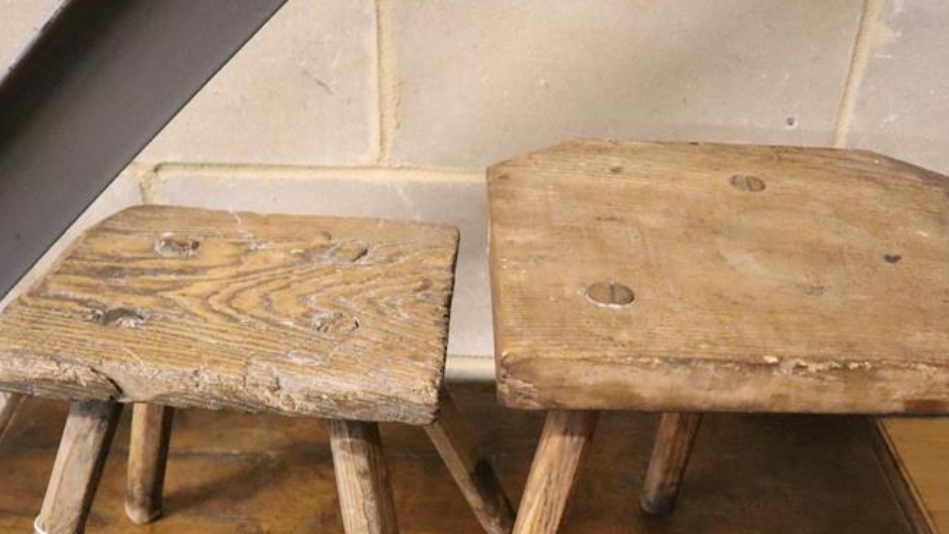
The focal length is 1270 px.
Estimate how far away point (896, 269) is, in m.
0.84
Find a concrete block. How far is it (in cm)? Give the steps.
Pixel: (610, 51)
Opposite edges: (398, 55), (850, 51)
Size in pixels = √((850 − 398)² + (55 − 51)²) = 452 px
Physical size ≈ 40.3 cm
Distance = focal length × physical size / size in pixels = 1270 × 40.3 / 452 = 113.2 cm
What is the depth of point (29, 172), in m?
0.83
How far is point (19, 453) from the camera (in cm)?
119.3
